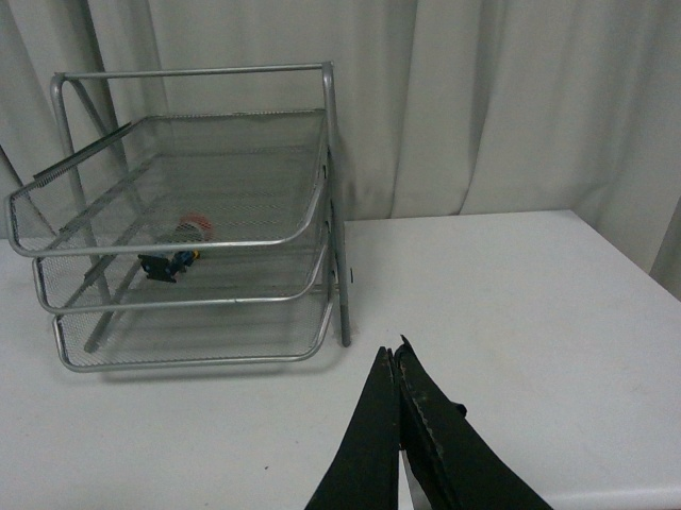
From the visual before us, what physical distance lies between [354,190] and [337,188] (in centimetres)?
24.8

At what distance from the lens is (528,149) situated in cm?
63.3

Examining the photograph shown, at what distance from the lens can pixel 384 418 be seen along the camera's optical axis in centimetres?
7.4

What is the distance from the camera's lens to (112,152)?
0.521 metres

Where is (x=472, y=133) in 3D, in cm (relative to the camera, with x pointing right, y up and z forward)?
(19.3, 18.6, 61.8)

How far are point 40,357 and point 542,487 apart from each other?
1.664 ft

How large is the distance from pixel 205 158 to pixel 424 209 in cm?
34.4

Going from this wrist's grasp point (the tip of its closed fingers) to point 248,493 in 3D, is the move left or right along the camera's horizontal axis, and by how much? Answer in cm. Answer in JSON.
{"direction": "left", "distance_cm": 7.9}

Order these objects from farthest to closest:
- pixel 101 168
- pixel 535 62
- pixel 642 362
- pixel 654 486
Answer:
pixel 535 62, pixel 101 168, pixel 642 362, pixel 654 486

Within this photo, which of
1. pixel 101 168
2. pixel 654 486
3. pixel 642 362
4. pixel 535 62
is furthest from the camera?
pixel 535 62

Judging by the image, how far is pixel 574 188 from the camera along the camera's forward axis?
67.9cm

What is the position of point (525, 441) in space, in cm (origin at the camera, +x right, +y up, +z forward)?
(15.5, -15.3, 35.4)

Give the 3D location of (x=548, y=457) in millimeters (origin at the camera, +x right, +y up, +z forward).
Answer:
(169, -161, 341)

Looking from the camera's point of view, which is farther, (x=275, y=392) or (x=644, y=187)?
(x=644, y=187)

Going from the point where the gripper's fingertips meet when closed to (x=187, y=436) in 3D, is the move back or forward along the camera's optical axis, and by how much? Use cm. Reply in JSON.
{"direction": "forward", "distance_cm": 26.9}

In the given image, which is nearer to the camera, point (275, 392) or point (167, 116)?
point (275, 392)

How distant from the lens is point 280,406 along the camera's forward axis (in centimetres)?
39.3

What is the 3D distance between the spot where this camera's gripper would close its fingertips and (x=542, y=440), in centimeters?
32.8

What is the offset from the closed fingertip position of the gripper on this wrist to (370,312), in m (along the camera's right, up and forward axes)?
(0.027, -0.040, 0.403)

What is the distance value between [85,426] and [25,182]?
44.4 centimetres

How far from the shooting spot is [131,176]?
0.528m

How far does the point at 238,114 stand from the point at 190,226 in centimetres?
25.6

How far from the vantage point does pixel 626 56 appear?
0.563 meters

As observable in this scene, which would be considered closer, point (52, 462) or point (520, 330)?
point (52, 462)

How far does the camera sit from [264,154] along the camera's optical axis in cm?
60.7

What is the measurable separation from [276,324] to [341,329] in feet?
0.244

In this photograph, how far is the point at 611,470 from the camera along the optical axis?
330 millimetres
